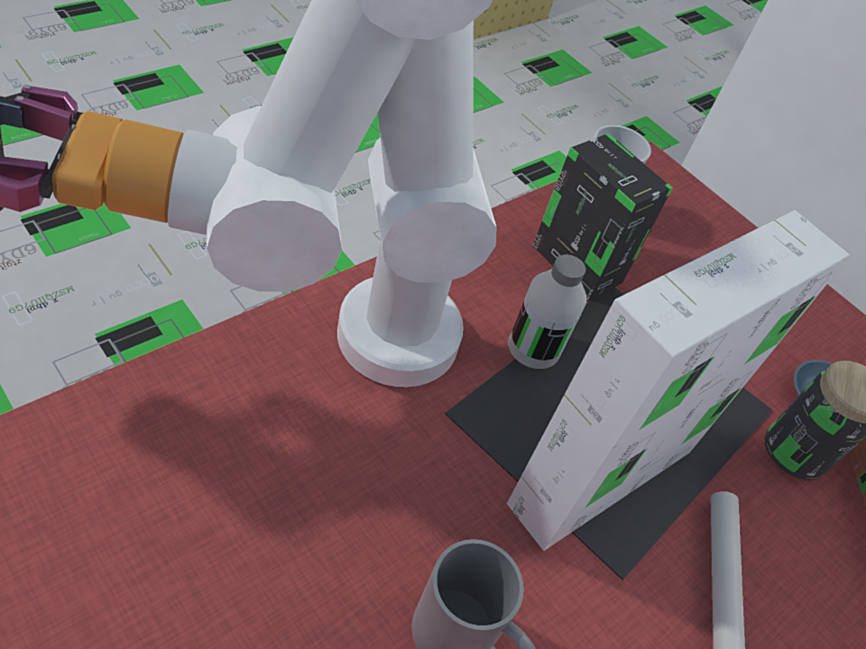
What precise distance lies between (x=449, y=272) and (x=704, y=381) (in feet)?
0.74

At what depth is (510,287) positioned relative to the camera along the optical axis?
923mm

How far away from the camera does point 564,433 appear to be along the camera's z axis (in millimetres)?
629

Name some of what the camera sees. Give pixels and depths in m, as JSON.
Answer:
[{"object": "box", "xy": [669, 370], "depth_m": 0.524}]

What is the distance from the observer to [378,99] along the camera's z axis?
1.828 feet

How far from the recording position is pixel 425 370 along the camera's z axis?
2.596ft

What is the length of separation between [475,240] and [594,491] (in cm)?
22.7

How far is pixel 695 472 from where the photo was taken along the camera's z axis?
31.66 inches

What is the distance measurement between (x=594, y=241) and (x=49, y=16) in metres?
2.02

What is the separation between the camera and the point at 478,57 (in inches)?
99.90

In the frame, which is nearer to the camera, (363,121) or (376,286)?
(363,121)

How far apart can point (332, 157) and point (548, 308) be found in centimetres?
29.9

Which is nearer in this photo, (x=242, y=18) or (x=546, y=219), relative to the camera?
(x=546, y=219)

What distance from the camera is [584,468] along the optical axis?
0.62 metres

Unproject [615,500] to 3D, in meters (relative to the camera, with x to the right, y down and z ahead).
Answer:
(0.170, 0.164, 0.758)

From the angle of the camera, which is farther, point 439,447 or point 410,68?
point 439,447

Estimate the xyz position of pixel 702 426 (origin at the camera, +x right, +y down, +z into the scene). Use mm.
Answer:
(248, 94, 752)

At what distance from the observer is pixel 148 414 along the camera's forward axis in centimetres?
74.0
